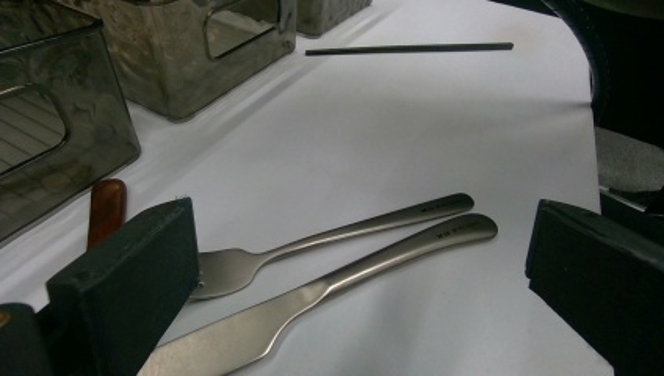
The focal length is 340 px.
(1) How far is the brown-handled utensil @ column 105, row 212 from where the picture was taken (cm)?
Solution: 16.7cm
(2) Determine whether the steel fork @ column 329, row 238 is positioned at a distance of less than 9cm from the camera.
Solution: no
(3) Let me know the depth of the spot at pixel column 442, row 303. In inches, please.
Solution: 6.3in
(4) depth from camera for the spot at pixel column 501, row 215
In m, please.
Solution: 0.204m
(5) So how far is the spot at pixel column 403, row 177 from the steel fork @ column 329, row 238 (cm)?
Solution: 7.1cm
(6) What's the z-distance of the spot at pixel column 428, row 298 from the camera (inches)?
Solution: 6.3in
